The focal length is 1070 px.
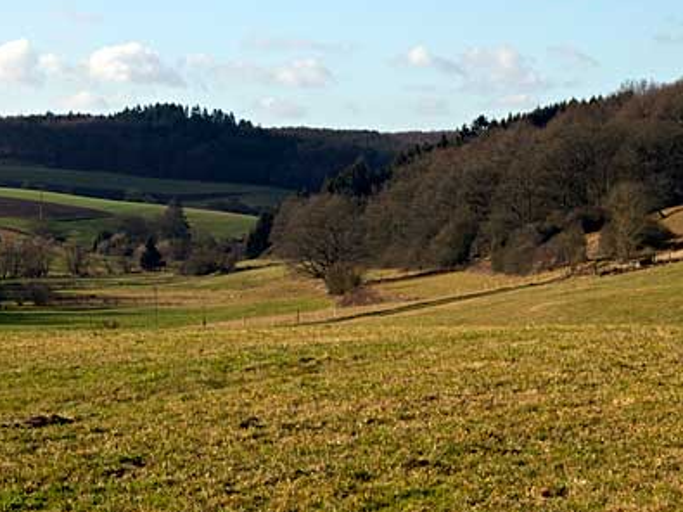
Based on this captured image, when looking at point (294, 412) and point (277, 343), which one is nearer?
point (294, 412)

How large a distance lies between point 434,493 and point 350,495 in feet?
3.75

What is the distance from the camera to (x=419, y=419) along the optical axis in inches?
718

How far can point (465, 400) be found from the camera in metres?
19.5

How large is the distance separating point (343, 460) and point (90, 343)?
17.0 meters

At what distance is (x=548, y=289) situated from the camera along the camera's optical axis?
72.7 metres

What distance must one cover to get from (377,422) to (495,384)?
338 cm

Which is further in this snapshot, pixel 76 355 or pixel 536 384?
pixel 76 355

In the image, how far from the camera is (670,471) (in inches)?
563

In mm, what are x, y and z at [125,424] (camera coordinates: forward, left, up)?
(19302, 3848, -3013)

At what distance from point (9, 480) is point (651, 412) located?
1016cm

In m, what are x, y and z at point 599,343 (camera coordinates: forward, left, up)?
(24.70, -6.00, -2.03)

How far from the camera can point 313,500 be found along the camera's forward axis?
14296 mm

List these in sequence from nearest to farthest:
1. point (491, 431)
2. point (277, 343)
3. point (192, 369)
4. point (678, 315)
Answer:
point (491, 431) → point (192, 369) → point (277, 343) → point (678, 315)

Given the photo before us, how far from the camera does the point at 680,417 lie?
17.1 metres

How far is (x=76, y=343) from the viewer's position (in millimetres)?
31637

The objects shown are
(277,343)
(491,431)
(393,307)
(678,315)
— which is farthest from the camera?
(393,307)

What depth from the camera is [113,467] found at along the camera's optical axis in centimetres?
1656

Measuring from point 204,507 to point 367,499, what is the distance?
2.18m

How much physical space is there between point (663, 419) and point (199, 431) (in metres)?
7.74

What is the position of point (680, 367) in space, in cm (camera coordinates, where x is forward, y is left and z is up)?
(2094, -671, -221)

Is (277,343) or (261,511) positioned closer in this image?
(261,511)

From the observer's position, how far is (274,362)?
2504cm
